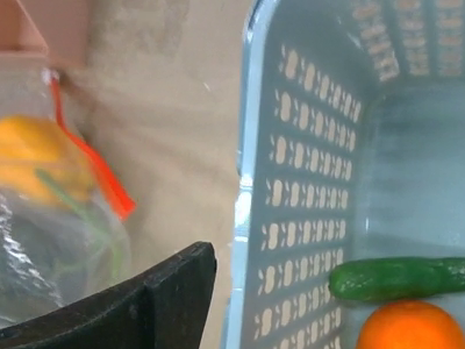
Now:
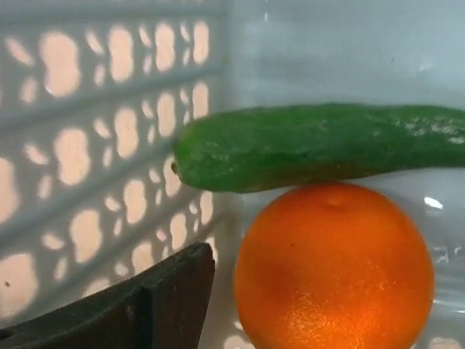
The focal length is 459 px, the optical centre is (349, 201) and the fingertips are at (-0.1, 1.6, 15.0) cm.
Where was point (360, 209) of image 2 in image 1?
[423, 308]
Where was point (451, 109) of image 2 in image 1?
out of view
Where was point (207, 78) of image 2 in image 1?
[343, 246]
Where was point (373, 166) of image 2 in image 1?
[430, 289]
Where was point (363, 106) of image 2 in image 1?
[424, 257]
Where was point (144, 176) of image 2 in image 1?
[310, 291]
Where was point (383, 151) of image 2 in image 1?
[435, 280]
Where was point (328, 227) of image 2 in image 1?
[406, 316]
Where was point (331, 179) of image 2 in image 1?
[408, 296]
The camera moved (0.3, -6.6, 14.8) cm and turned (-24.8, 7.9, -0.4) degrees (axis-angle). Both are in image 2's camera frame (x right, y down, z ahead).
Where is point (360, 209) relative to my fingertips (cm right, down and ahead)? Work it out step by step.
In image 1: (423, 308)
Lens distortion: small
Without the rotation = (423, 308) rotated by (24.8, -7.9, 0.4) degrees = (358, 106)
Shift in y = 106 - 209 = -103 px
Pixels from centre = 106 - 201 = -95 px
Depth = (focal length × move down - pixels from centre × move ahead) / shift = (459 × (-6.6) - (-95) × 14.8) / (-103) = (-3029.4 - (-1406)) / (-103) = -1623.4 / (-103) = 15.8 cm
Right of the camera = (x - centre x) × depth / focal length = (360 - 349) × 15.8 / 459 = 0.4 cm
Down from the camera = (y - centre y) × depth / focal length = (209 - 201) × 15.8 / 459 = 0.3 cm
From the fingertips = (right, down, depth) - fingertips = (0.4, 0.3, 15.8) - (-0.1, 1.6, 15.0) = (0.5, -1.3, 0.8) cm
Between the fingers? maybe
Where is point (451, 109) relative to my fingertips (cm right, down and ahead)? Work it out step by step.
In image 1: out of view, so can't triangulate
Depth by eye ≈ 17.6 cm
Right of the camera = (x - centre x) × depth / focal length = (451 - 349) × 17.6 / 459 = 3.9 cm
Down from the camera = (y - centre y) × depth / focal length = (109 - 201) × 17.6 / 459 = -3.5 cm
From the fingertips = (right, down, depth) - fingertips = (3.9, -3.5, 17.6) - (-0.1, 1.6, 15.0) = (4.0, -5.1, 2.6) cm
Between the fingers? no
